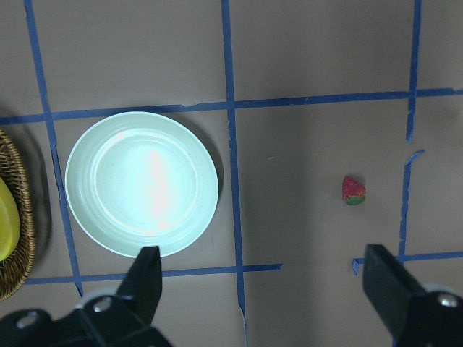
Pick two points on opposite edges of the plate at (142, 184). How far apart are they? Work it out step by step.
True span ≈ 19.9 cm
Opposite edges: (65, 184), (218, 184)
Apparent span = 218 − 65 = 153 px
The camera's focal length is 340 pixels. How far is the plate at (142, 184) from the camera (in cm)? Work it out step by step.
Distance = focal length × true span / apparent span = 340 × 19.9 / 153 = 44.2 cm
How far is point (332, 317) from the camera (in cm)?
52.0
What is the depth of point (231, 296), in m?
0.51
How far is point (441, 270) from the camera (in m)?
0.51
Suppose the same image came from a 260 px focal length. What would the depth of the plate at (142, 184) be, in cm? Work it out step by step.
Distance = focal length × true span / apparent span = 260 × 19.9 / 153 = 33.8 cm
